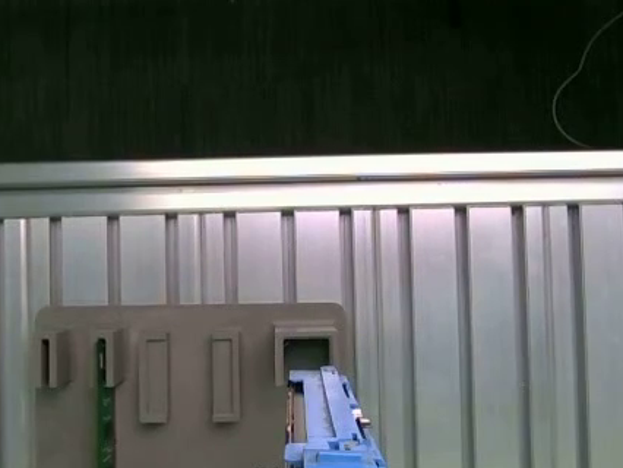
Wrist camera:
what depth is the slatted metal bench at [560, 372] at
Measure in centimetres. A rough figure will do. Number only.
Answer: 40
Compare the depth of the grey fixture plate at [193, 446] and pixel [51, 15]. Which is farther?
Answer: pixel [51, 15]
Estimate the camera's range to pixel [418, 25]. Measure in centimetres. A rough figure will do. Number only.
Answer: 122
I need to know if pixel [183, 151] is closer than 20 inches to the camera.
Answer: No
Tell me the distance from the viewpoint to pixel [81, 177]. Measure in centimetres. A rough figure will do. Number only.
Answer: 39
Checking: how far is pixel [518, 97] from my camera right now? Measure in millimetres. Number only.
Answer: 1226
